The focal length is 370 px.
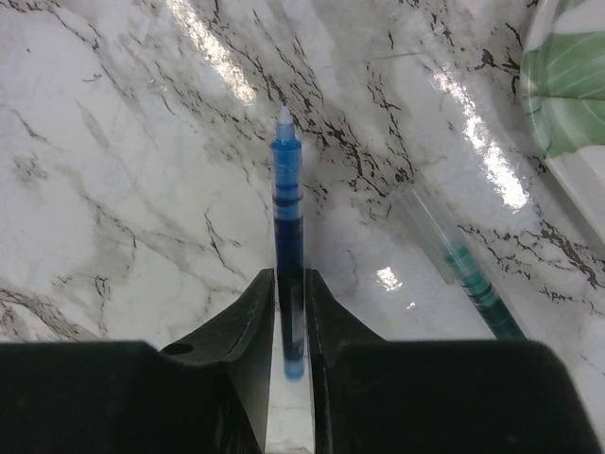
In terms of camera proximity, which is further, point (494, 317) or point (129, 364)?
point (494, 317)

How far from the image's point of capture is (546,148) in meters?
0.100

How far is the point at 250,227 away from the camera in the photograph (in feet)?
0.495

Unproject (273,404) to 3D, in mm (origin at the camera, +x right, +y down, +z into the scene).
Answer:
(-16, 92, 193)

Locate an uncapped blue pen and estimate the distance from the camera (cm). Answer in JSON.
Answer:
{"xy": [286, 198], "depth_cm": 13.1}

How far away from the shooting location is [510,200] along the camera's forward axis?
0.127 metres

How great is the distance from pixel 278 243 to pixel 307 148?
0.038 metres

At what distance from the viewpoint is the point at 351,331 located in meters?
0.085

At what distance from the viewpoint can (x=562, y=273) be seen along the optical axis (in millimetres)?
135

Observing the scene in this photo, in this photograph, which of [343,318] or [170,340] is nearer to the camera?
[343,318]

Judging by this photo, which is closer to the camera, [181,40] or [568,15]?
[568,15]

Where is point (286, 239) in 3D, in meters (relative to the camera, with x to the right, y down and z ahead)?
(-0.007, 0.004, 0.140)

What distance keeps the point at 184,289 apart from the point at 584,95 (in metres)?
0.166

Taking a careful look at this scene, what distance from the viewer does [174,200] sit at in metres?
0.152

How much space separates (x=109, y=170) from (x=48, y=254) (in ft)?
0.206

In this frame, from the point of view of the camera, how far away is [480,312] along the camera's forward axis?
141 millimetres

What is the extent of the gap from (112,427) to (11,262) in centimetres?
20.1

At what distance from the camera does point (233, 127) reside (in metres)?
0.135
